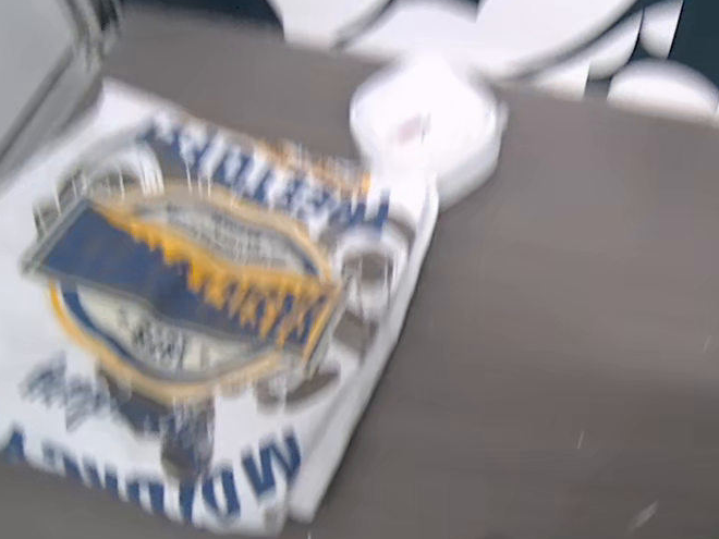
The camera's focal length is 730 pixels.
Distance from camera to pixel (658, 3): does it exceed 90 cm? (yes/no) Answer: no
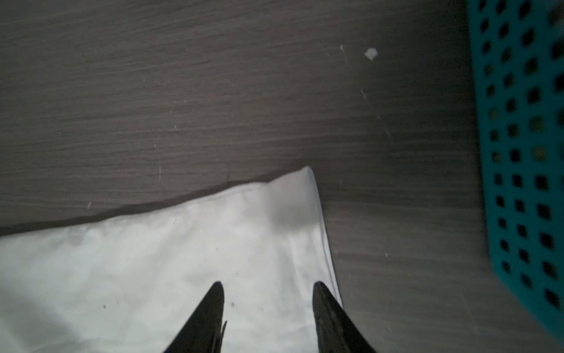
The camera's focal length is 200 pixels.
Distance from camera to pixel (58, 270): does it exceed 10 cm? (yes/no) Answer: yes
